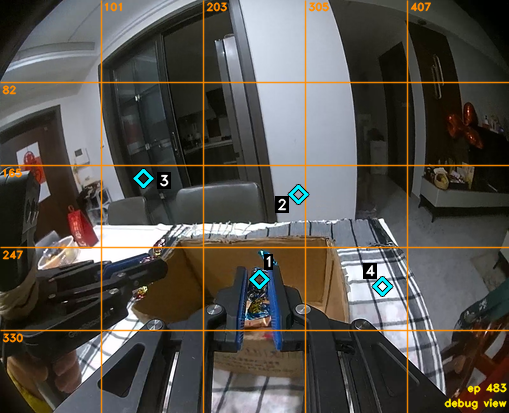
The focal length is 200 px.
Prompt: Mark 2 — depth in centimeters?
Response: 135.6

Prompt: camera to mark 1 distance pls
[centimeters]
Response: 12.7

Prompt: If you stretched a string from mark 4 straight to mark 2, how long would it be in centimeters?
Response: 108.5

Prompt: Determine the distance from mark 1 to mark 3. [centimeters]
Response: 201.6

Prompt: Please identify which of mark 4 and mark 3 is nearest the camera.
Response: mark 4

